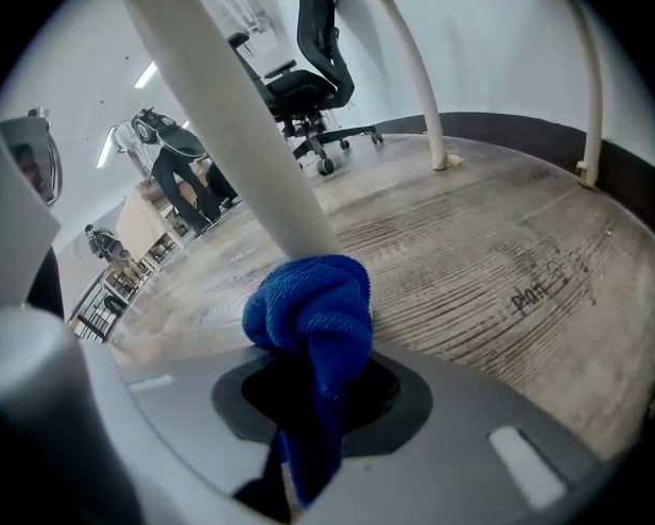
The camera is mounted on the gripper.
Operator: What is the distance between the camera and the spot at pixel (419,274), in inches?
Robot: 5.4 in.
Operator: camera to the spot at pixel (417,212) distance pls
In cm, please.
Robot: 20.0 cm.
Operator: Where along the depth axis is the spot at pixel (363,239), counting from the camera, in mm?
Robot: 207 mm.
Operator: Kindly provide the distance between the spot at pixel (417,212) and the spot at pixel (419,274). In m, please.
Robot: 0.111 m.
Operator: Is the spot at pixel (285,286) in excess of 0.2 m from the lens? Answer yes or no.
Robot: No.
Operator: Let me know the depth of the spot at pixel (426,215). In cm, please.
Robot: 18.7 cm.
